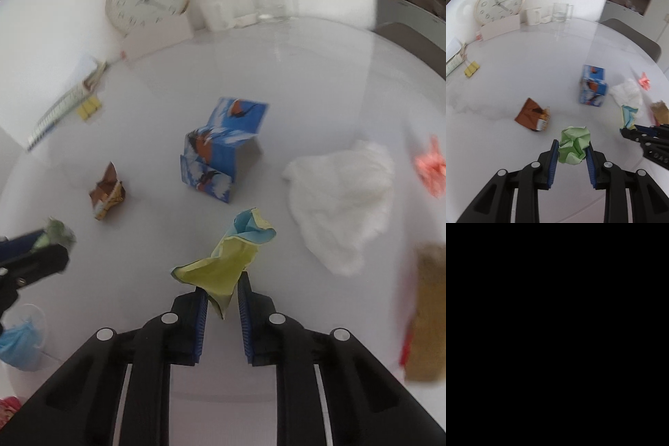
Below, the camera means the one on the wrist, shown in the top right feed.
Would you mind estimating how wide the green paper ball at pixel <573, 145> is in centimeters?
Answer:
3.0 centimeters
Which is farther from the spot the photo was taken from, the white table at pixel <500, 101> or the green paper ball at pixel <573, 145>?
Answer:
the white table
